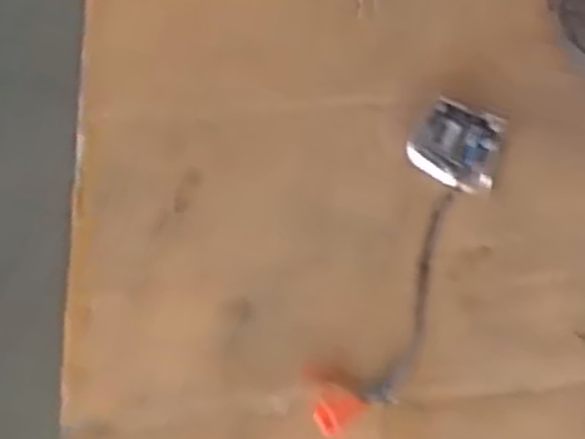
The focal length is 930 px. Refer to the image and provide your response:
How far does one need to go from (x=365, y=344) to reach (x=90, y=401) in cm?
20.5

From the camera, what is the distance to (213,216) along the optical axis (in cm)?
77.6

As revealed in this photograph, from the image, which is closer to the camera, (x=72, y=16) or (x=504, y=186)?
(x=504, y=186)

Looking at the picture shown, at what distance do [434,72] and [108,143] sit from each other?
0.278 meters

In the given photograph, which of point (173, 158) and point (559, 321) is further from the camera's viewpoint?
point (173, 158)

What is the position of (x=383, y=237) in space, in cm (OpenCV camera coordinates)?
(7.7, 1.5, 78.5)

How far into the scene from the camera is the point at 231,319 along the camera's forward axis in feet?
2.520

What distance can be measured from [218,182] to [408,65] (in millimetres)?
191

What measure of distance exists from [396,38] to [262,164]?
0.534 ft

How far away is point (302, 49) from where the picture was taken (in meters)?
0.793

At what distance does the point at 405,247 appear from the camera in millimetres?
783

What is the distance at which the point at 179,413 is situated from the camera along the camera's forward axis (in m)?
0.751

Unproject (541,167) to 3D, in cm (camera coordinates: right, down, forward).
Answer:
(20.9, -4.2, 76.4)

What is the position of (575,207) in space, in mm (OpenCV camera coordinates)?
(233, -8, 747)

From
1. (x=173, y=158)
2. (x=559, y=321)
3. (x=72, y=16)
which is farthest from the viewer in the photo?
(x=72, y=16)

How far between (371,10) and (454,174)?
181mm

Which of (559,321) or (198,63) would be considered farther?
(198,63)

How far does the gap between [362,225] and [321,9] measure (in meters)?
0.193

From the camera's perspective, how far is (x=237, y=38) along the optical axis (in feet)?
2.721

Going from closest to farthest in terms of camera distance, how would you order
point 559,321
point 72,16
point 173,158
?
point 559,321 → point 173,158 → point 72,16

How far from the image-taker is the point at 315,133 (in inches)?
31.38

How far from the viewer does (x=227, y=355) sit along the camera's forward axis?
0.762m

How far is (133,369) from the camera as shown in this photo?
759mm
